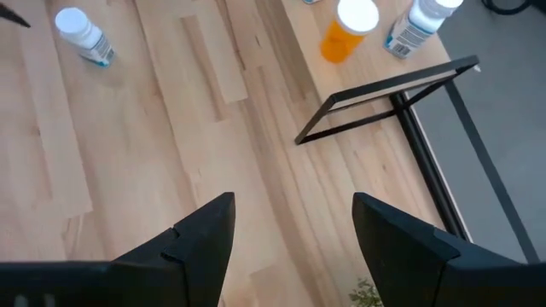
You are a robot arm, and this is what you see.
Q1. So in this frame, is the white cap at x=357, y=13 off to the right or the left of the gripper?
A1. Right

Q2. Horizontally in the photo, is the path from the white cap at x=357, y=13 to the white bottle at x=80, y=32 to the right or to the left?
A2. Left

